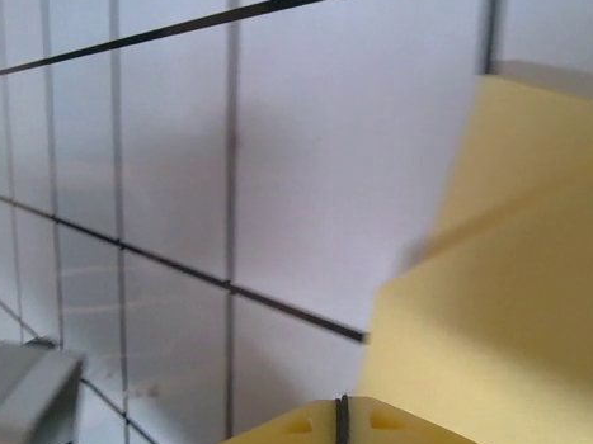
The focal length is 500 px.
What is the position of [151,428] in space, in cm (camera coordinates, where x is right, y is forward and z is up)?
(-7.5, 26.1, -10.7)

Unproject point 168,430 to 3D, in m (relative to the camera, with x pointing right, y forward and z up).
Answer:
(-0.063, 0.248, -0.103)

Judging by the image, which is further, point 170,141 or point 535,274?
point 170,141

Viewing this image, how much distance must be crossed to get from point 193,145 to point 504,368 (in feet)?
0.48

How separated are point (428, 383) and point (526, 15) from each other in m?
0.09

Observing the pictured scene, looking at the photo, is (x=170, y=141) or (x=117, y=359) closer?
(x=170, y=141)

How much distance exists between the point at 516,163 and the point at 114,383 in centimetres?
26.3

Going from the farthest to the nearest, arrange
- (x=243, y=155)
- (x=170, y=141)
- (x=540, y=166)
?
(x=170, y=141) → (x=243, y=155) → (x=540, y=166)

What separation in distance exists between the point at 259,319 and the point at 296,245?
3.6 centimetres

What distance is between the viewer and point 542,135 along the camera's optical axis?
0.10m

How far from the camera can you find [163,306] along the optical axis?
0.788 feet

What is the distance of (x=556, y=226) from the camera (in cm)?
10.4

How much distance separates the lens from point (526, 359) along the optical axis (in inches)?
4.33

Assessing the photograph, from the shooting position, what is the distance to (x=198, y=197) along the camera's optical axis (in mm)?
209

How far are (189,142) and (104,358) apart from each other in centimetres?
16.1

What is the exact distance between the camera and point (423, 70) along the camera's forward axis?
0.13 metres

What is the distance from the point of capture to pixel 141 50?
0.770 ft

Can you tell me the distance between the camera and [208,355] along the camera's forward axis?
0.701 feet

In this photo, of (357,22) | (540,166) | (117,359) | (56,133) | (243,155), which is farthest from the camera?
(56,133)

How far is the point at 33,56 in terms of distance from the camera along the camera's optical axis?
348 mm

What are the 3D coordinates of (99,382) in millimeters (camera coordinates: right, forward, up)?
(-120, 311, -98)

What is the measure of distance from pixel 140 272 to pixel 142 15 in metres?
0.12

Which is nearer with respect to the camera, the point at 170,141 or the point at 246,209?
the point at 246,209
